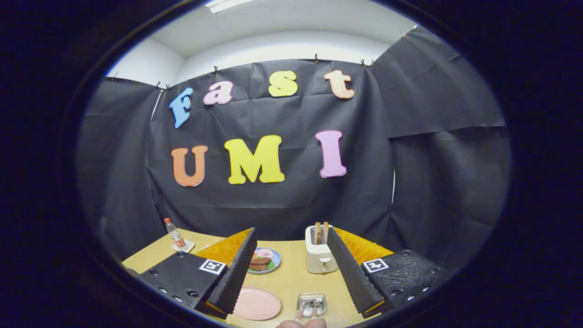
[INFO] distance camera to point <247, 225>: 81 cm
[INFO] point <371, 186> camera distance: 80 cm
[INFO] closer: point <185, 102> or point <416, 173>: point <416, 173>
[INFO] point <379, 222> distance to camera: 78 cm
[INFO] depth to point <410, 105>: 53 cm
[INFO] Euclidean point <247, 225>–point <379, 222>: 85 cm
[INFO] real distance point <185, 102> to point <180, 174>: 70 cm
